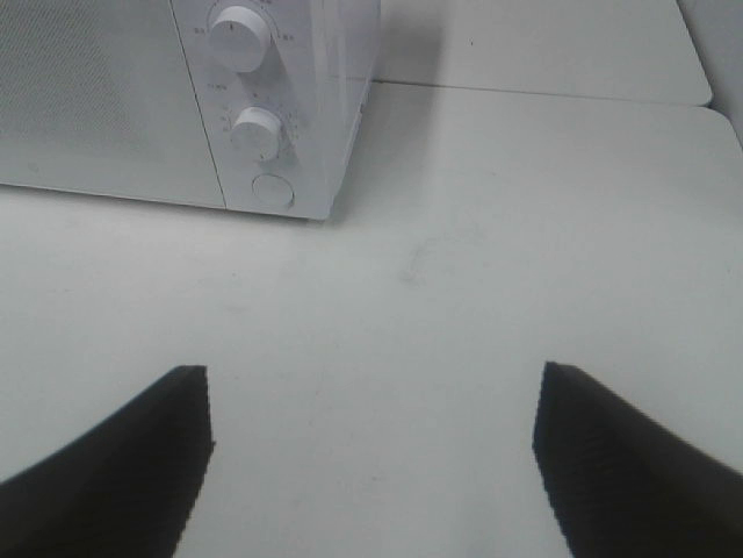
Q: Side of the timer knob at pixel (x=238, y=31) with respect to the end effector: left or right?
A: left
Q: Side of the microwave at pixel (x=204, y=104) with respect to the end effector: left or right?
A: left
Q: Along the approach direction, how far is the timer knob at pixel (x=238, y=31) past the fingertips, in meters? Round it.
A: 0.29
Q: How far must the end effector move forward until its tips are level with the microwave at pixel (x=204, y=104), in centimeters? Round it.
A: 35
